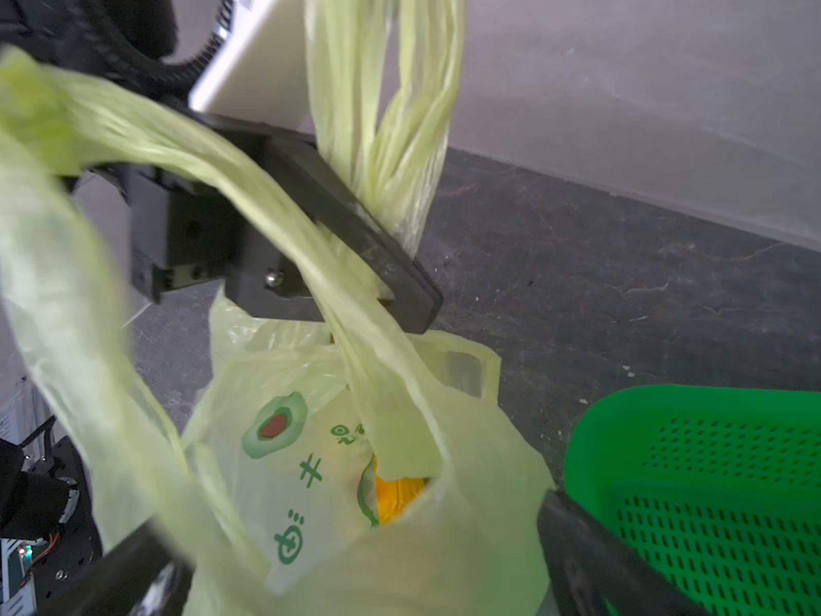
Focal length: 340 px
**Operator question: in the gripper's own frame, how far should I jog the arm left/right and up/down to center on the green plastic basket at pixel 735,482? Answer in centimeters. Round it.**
26 cm right, then 13 cm down

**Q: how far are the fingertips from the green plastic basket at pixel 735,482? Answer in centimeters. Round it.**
31 cm

